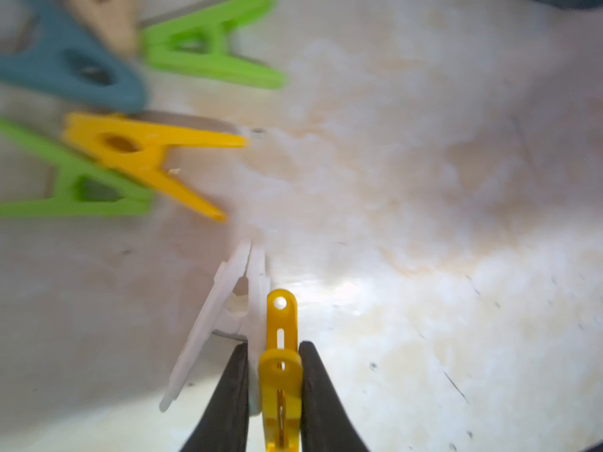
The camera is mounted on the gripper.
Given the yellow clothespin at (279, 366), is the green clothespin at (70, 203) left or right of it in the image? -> left
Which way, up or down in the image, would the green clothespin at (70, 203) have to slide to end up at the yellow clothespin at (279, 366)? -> down
